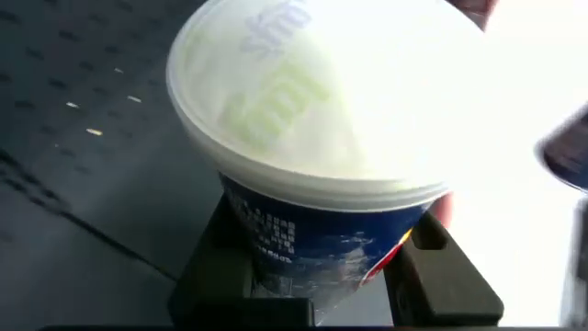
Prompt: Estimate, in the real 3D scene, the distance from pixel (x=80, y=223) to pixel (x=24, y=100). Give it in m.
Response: 0.098m or so.

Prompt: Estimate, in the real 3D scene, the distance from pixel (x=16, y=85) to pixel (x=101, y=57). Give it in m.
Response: 0.067m or so.

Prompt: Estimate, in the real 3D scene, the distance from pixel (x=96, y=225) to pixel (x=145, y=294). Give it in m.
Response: 0.071m or so.

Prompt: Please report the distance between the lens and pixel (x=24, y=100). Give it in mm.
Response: Somewhere near 214mm.

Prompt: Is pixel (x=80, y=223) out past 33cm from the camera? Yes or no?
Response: no

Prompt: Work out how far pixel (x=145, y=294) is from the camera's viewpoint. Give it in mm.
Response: Somewhere near 219mm.

